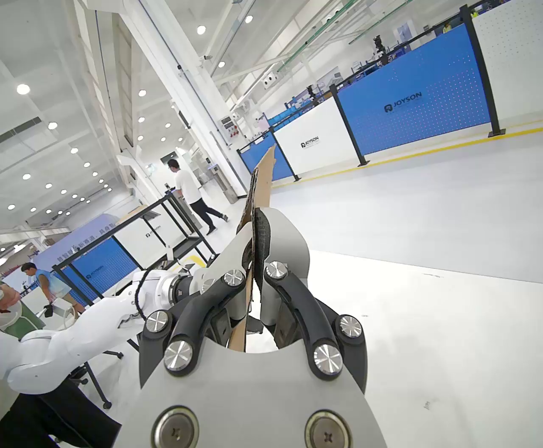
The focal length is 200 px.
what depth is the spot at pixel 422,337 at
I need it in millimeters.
It's 292 millimeters away.

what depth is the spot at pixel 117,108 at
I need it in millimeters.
It's 4133 millimeters away.

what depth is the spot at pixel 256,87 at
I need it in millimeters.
It's 4943 millimeters away.

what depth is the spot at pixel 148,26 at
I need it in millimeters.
It's 2658 millimeters away.

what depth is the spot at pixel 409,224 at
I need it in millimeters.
It's 1443 millimeters away.

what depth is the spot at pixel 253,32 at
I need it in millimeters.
It's 4342 millimeters away.

